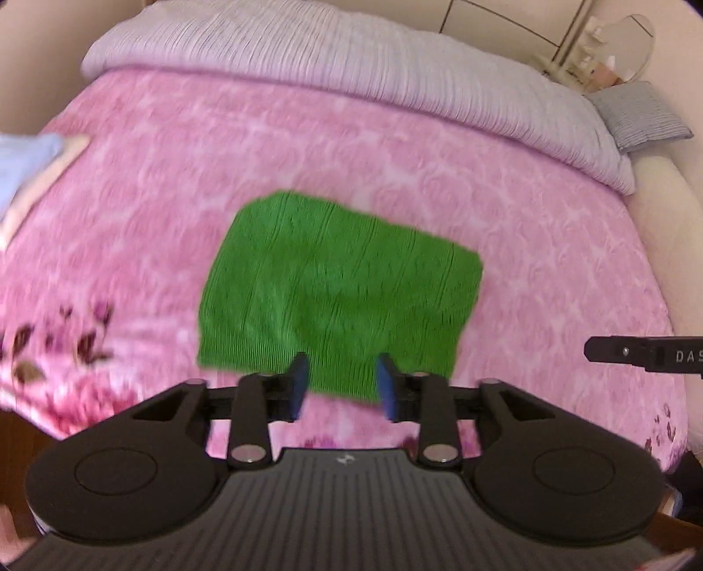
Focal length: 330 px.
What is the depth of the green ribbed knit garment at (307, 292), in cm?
51.8
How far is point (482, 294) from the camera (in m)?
0.579
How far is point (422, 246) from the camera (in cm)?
55.1
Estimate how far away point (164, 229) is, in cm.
50.5
